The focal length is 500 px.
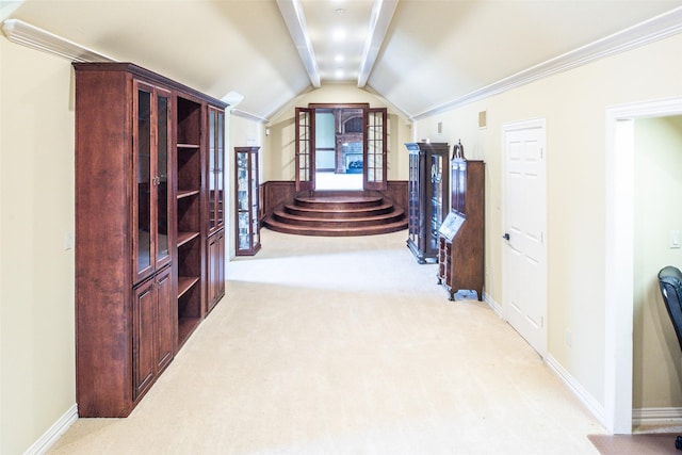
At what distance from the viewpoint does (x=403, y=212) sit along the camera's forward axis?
1155 cm

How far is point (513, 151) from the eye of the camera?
4.69 meters

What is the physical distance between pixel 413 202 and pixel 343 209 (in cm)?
296

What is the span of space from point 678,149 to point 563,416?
1.74 m

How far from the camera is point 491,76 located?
15.9 feet

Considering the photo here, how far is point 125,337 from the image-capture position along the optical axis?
3.07 m

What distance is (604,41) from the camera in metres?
2.81

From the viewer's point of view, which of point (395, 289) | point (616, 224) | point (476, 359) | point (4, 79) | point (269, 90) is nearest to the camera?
point (4, 79)

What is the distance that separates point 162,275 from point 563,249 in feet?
9.51

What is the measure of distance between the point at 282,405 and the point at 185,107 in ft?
9.40

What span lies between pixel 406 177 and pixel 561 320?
8499 millimetres

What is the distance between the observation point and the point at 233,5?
13.9 feet

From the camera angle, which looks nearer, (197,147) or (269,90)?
(197,147)

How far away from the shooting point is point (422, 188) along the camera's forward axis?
7762mm

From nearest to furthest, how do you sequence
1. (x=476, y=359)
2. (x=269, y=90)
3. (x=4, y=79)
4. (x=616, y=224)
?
(x=4, y=79), (x=616, y=224), (x=476, y=359), (x=269, y=90)

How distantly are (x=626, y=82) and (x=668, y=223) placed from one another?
34.6 inches

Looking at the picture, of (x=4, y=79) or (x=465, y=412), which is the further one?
(x=465, y=412)

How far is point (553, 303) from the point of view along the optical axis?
378 centimetres

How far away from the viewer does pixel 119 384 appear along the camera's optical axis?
10.1 ft

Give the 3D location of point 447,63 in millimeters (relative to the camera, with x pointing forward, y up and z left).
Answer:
(5539, 1802, -1164)

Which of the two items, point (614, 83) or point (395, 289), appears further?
point (395, 289)

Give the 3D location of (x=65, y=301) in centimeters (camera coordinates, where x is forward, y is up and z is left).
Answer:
(294, -43, 160)

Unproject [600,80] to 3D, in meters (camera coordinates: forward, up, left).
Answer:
(3.02, 0.88, -1.55)
